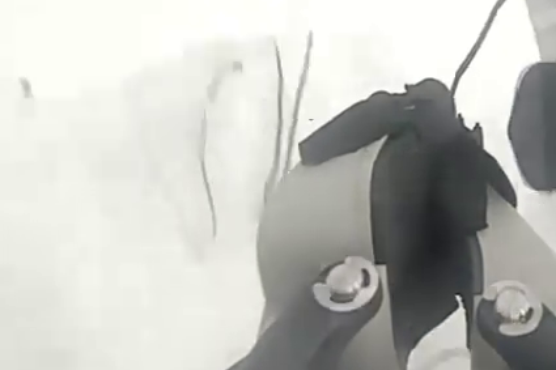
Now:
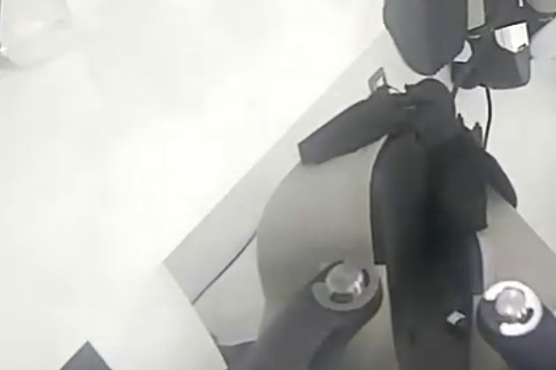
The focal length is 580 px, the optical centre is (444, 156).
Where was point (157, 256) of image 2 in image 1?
out of view
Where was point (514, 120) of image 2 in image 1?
out of view
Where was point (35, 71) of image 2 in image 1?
hidden
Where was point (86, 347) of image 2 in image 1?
out of view
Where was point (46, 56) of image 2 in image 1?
hidden
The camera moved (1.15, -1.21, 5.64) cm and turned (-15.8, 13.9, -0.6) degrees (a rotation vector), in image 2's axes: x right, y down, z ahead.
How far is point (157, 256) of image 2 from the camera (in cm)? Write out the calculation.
Match in image 1: out of view, so can't triangulate
Depth: about 29.1 cm
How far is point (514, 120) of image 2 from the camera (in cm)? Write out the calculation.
Match in image 1: out of view, so can't triangulate
Depth: about 333.9 cm
